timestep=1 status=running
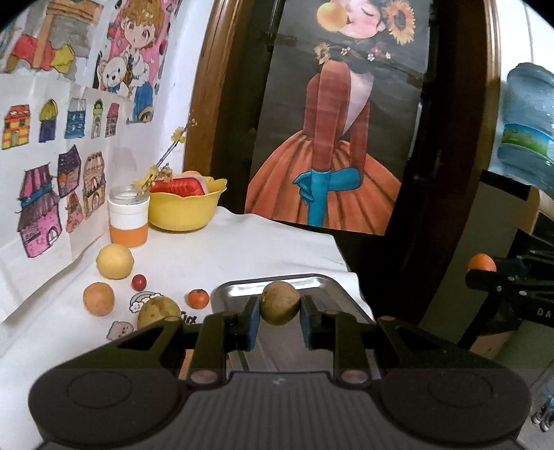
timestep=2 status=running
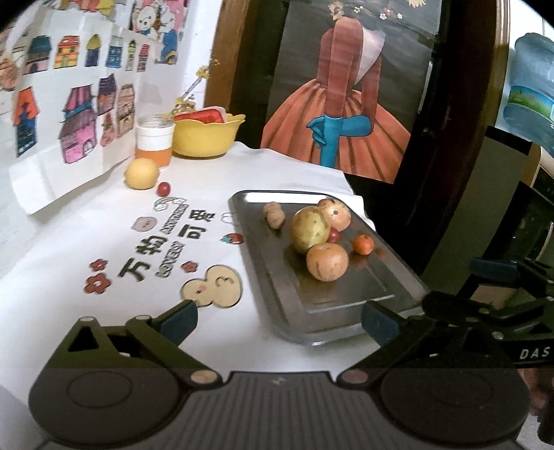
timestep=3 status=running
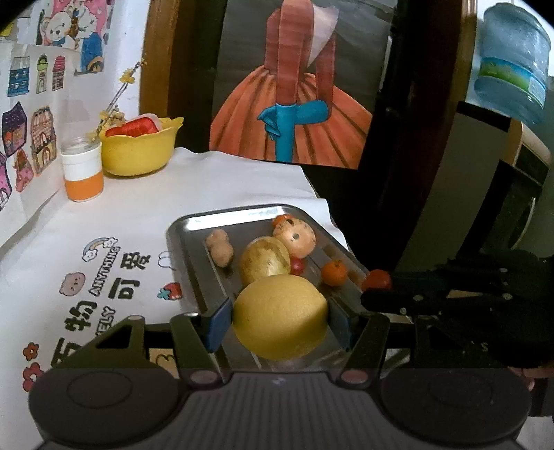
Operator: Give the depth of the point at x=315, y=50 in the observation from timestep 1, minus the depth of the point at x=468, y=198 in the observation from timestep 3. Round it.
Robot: 12 cm
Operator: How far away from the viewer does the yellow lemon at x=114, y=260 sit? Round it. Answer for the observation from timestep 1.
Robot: 33 cm
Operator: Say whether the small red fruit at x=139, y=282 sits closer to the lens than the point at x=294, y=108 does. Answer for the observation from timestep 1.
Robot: yes
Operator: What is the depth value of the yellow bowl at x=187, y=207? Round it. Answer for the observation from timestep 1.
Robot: 49 cm
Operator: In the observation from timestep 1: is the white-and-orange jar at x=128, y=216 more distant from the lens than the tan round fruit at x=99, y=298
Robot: yes
